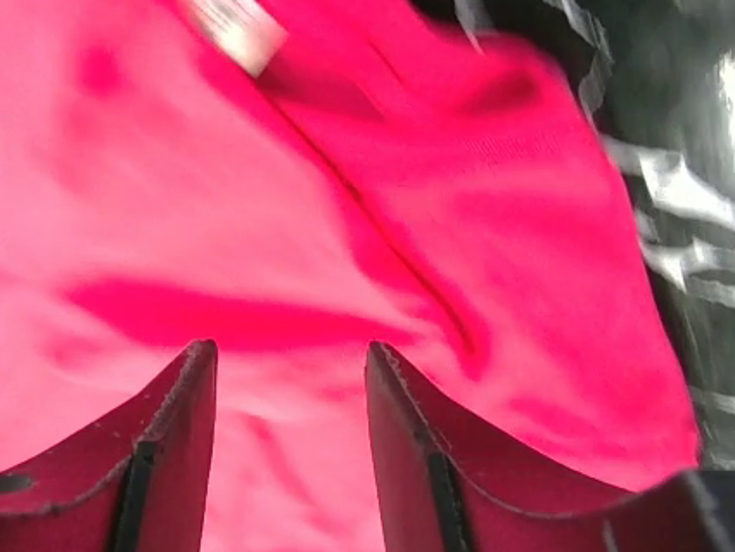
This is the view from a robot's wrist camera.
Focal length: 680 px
Query: Which way should I jog the tool to line it up with the cloth at (92, 198), left or right?
Result: Left
Query: Are my finger tips less than 0.13 metres off from the white label at (230, 19)? Return a boolean.
Result: True
Query: What's the remaining forward stroke to the cloth at (92, 198)? (Unit: m) A rough figure will do.
Result: 0.10 metres
